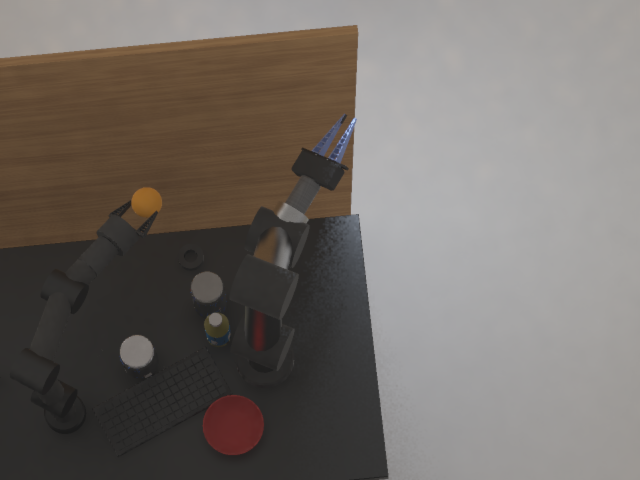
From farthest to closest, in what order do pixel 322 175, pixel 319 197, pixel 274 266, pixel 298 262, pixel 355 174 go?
pixel 355 174
pixel 319 197
pixel 298 262
pixel 322 175
pixel 274 266

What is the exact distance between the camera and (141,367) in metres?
4.04

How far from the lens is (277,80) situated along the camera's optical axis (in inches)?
155.17

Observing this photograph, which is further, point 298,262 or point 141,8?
point 141,8

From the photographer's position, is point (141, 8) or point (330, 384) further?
point (141, 8)

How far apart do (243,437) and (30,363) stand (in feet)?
2.08

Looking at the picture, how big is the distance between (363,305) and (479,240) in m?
0.86

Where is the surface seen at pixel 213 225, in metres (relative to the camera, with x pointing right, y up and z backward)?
(-0.293, 0.040, -4.842)

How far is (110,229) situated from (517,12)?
1.82m

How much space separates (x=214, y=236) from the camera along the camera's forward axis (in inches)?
166.59

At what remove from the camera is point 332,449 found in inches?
160.20

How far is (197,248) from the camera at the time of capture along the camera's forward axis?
4202mm

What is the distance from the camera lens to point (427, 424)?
15.713ft

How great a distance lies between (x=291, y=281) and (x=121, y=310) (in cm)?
67.9

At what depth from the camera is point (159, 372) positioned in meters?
4.11

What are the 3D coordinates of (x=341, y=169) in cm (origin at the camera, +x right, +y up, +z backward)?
(4.8, 15.7, -392.2)

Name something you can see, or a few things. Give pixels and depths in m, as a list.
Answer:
- bottle (217, 329): 4.036 m
- jar (138, 356): 4.032 m

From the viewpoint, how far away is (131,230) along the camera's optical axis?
3.83m
